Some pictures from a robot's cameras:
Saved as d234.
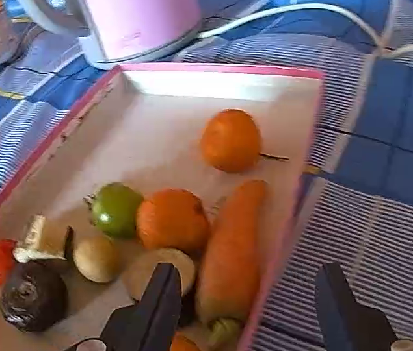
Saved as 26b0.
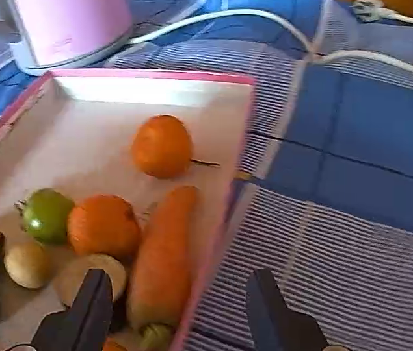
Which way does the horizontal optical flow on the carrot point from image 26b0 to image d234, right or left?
Right.
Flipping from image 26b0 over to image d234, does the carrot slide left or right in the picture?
Right.
